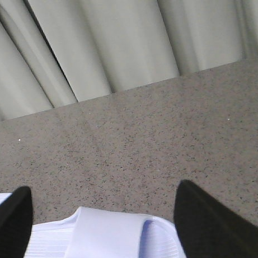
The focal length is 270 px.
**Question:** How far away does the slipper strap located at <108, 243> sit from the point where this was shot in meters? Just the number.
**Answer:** 0.29

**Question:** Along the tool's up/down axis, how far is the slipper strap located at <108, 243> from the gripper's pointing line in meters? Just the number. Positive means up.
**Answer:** -0.14

